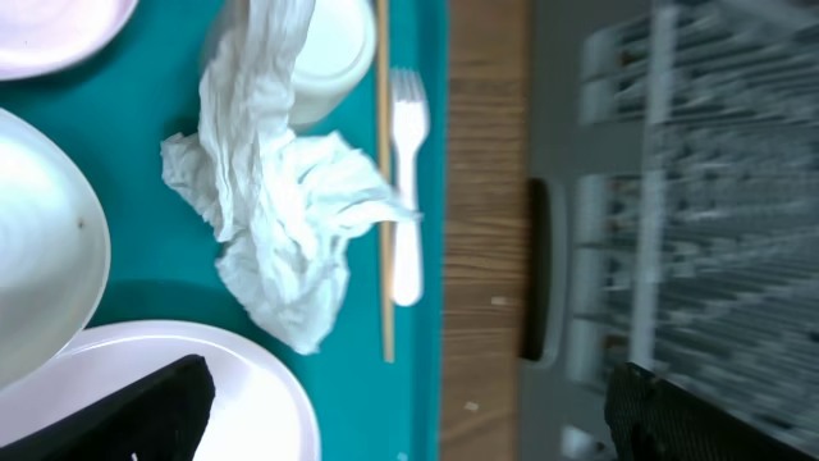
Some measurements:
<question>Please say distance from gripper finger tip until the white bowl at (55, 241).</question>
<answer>about 198 mm</answer>
